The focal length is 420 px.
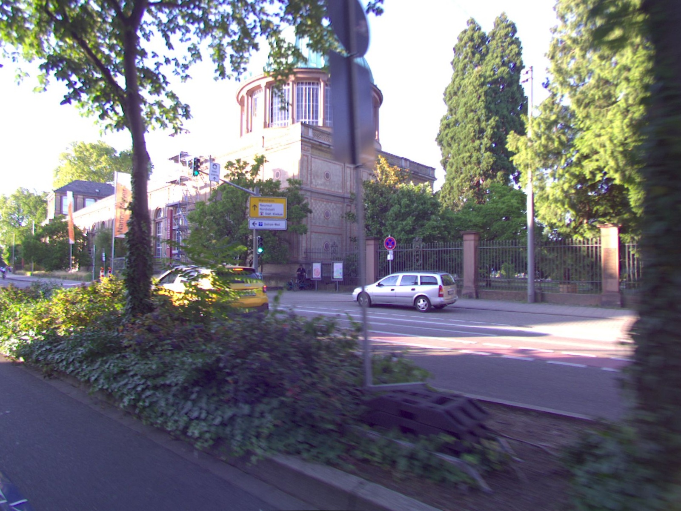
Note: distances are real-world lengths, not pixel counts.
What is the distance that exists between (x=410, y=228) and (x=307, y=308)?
329 inches

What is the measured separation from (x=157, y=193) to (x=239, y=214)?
2469 centimetres

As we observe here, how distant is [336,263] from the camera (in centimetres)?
2492

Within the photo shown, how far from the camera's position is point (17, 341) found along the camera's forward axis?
6642 millimetres

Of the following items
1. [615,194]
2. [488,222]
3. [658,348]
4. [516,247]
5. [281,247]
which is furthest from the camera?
[488,222]

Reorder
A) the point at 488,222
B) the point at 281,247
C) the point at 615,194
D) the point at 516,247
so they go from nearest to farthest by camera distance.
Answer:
the point at 615,194 < the point at 281,247 < the point at 516,247 < the point at 488,222

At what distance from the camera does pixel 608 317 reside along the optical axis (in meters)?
14.6

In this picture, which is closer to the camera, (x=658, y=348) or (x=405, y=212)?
(x=658, y=348)

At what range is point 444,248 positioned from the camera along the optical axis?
79.6 feet

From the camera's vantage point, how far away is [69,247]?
59306mm

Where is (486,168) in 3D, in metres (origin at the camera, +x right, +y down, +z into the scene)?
(16.91, -9.84, 50.07)

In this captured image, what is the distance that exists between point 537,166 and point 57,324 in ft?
55.6

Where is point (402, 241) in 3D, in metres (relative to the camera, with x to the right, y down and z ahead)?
(3.38, -0.74, 23.51)

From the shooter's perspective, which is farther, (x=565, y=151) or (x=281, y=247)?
(x=281, y=247)

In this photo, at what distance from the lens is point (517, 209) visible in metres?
32.3

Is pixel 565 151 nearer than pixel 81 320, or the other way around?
pixel 81 320

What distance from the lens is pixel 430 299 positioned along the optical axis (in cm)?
1575

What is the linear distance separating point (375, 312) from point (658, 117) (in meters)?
14.4

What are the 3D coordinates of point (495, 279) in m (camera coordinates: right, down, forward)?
(7.13, 1.08, 20.00)

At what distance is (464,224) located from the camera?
32.2m

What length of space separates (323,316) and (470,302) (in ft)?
26.4

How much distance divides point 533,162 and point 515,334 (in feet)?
28.1

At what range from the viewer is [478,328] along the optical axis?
11.8m
